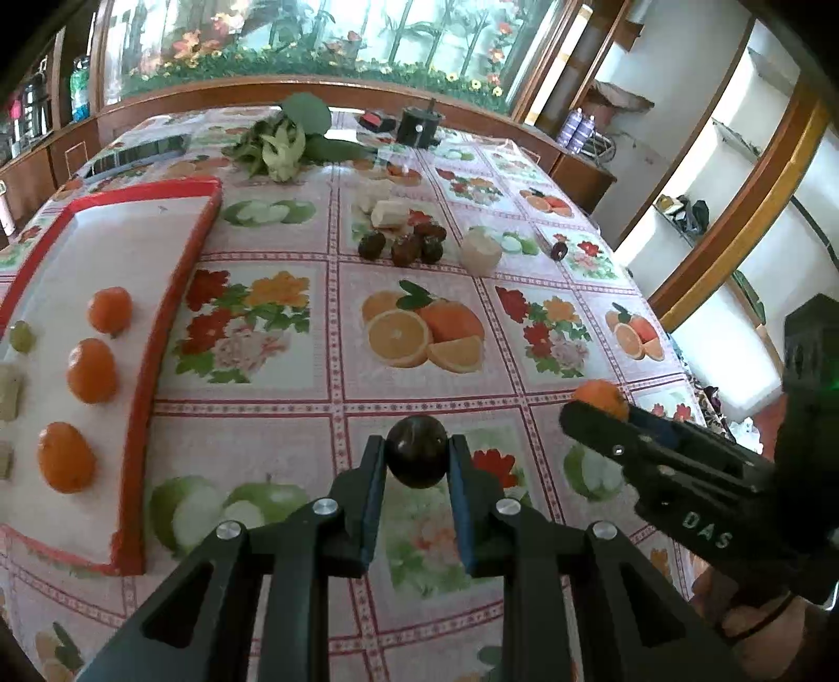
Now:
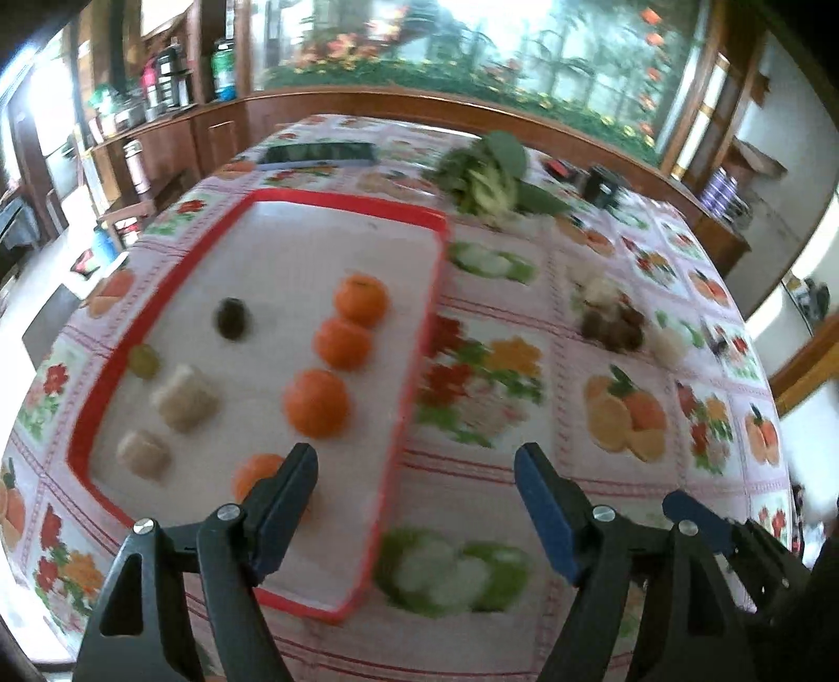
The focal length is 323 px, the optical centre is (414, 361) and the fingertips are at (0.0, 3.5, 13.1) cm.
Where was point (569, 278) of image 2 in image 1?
[355, 209]
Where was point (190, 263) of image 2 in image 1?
[21, 283]
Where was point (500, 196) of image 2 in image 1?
[281, 150]
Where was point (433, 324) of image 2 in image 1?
[199, 279]
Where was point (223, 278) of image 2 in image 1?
[45, 288]
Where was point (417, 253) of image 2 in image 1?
[186, 220]
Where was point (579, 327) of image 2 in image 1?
[359, 250]
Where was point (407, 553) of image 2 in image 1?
[179, 504]
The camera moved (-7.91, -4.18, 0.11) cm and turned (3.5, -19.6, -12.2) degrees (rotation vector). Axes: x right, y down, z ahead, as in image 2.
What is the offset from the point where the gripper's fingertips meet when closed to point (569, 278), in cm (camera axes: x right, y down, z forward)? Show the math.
In image 1: (355, 209)
Lens distortion: too large to triangulate
Depth ≈ 28.0 cm
Right of the camera ≈ 15.0 cm
Down from the camera ≈ -8.0 cm
Offset = (right, down, depth) − fingertips = (15.0, -8.0, 28.0) − (0.0, 3.5, 13.1) = (15.0, -11.5, 14.9) cm
Between the fingers? no
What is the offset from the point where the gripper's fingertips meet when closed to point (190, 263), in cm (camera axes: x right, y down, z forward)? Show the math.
In image 1: (21, 283)
Lens distortion: too large to triangulate
Depth ≈ 21.1 cm
Right of the camera ≈ -18.6 cm
Down from the camera ≈ -8.2 cm
Offset = (right, down, depth) − fingertips = (-18.6, -8.2, 21.1) − (0.0, 3.5, 13.1) = (-18.6, -11.7, 8.0) cm
Between the fingers? no
